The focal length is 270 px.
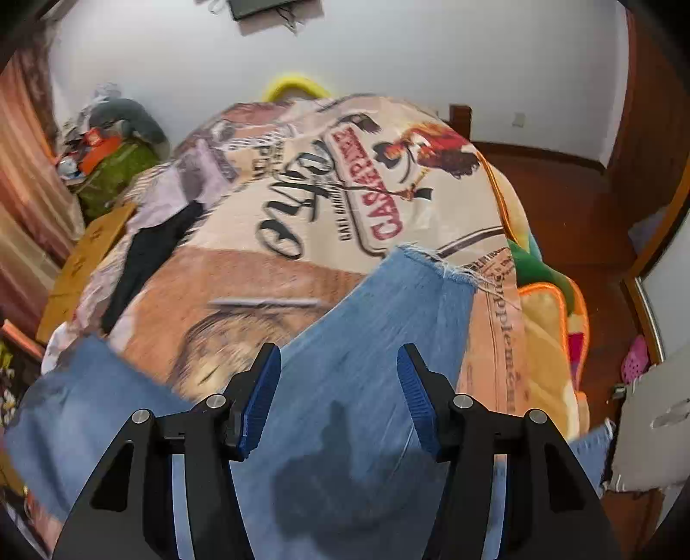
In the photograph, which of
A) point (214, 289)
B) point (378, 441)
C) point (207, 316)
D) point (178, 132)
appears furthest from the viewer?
point (178, 132)

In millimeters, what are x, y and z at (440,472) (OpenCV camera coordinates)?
(79, 143, 156)

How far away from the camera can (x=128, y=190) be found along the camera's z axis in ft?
2.66

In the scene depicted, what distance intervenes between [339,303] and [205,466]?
21.0 cm

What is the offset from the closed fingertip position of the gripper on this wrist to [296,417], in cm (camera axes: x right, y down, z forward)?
(-3.2, 6.3, 5.4)

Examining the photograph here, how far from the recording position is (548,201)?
3.229 ft

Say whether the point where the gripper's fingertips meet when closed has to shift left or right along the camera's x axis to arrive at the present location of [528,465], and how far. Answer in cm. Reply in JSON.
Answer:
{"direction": "right", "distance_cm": 5.0}

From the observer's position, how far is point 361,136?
38.6cm

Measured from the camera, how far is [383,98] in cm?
43.9

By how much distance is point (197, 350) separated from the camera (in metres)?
0.21

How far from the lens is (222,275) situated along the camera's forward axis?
0.887ft

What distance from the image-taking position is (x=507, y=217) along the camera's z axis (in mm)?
262

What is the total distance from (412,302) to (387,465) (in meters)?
0.15

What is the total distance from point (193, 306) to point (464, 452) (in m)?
0.26

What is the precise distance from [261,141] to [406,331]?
47.9 centimetres

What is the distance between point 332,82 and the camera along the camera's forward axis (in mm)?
1062

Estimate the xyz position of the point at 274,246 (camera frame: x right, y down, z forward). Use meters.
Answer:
(-0.069, -0.043, 0.285)

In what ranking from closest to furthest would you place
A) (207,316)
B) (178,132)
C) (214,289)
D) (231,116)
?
(207,316), (214,289), (231,116), (178,132)

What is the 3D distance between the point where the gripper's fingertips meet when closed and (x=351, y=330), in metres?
0.11

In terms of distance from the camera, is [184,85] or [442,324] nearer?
[442,324]

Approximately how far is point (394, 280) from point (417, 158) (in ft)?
0.60

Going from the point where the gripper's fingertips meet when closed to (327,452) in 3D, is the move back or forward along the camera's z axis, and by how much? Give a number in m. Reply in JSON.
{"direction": "forward", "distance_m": 0.038}

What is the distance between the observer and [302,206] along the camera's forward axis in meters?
0.32

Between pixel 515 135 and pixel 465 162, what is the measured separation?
4.799 ft

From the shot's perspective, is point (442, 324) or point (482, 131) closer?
point (442, 324)

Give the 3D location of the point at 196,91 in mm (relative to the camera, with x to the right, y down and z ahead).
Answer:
(-796, -1095, 1039)

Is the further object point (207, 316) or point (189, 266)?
point (189, 266)
